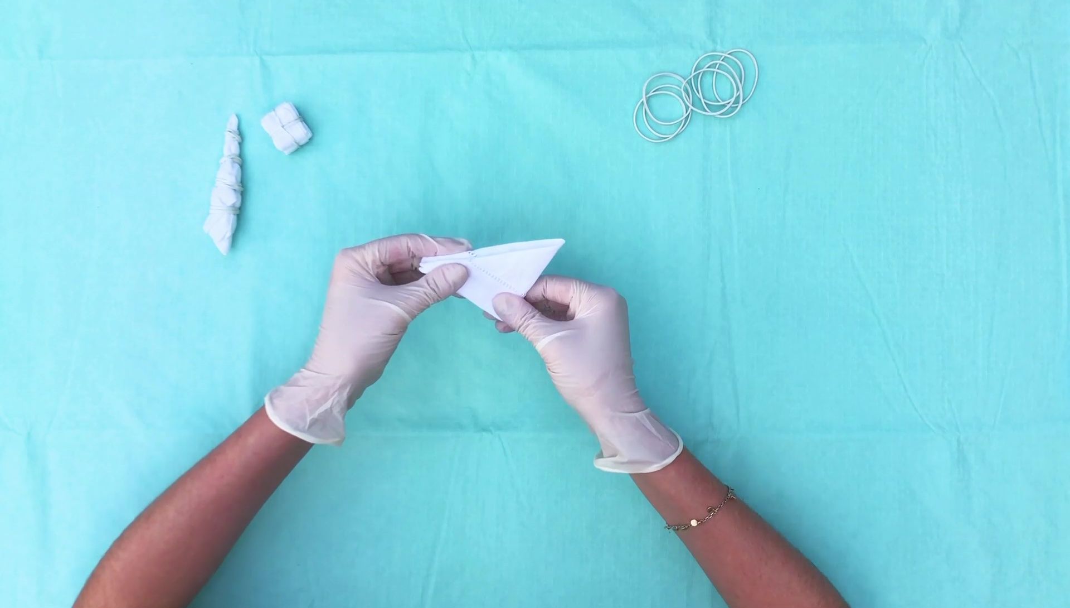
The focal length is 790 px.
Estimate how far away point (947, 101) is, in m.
0.69
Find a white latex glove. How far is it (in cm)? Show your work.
Pixel: (363, 329)
Edges: (288, 432), (429, 237)
Apparent size = sqrt((429 - 288)^2 + (432 - 237)^2) = 241 px
True size: about 18.6 cm
Depth = focal length * true size / apparent size = 790 * 18.6 / 241 = 61.0 cm
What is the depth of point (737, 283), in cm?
68.4
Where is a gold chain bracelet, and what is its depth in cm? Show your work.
Pixel: (709, 514)
Edges: (666, 529), (734, 496)
Apparent size = sqrt((734 - 666)^2 + (529 - 496)^2) = 76 px
True size: about 5.9 cm
Depth = focal length * true size / apparent size = 790 * 5.9 / 76 = 61.3 cm
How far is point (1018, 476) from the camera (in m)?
0.67
